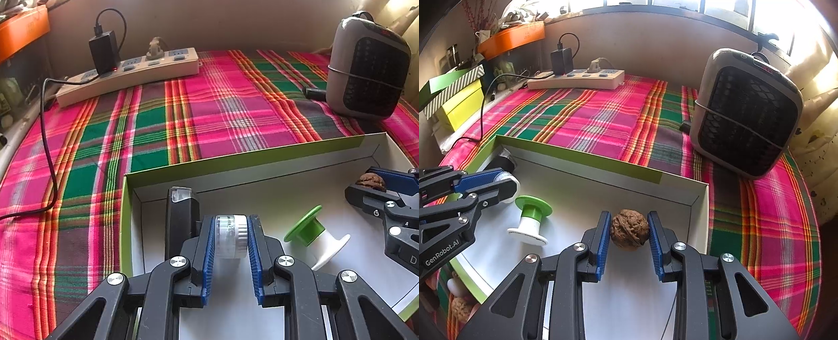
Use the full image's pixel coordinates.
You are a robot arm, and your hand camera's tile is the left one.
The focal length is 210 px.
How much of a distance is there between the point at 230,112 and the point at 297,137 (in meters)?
0.081

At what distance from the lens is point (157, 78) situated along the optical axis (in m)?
0.295

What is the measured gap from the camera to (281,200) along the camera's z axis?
0.152 meters

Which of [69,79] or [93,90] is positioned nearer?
[93,90]

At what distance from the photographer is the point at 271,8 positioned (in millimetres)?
353

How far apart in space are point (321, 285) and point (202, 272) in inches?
1.88

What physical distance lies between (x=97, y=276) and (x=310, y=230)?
5.88 inches

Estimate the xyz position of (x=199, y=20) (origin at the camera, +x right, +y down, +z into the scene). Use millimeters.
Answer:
(-31, -330, 372)

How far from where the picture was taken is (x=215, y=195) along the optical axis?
158 millimetres

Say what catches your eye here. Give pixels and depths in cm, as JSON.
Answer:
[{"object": "power strip", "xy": [129, 73], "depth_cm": 28.0}, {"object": "white cap", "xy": [231, 237], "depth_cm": 11.0}, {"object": "grey fan heater", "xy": [368, 71], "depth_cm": 16.7}, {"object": "brown walnut", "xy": [373, 179], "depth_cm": 13.3}]

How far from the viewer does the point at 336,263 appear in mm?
115

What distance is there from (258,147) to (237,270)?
0.376 ft

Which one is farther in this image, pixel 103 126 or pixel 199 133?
pixel 103 126

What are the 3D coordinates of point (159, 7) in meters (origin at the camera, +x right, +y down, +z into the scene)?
(-0.119, -0.350, 0.340)

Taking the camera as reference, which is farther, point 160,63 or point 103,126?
point 160,63

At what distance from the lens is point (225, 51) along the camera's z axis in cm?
38.6

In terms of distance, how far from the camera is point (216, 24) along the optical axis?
381 millimetres

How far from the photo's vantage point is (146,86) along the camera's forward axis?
0.948ft
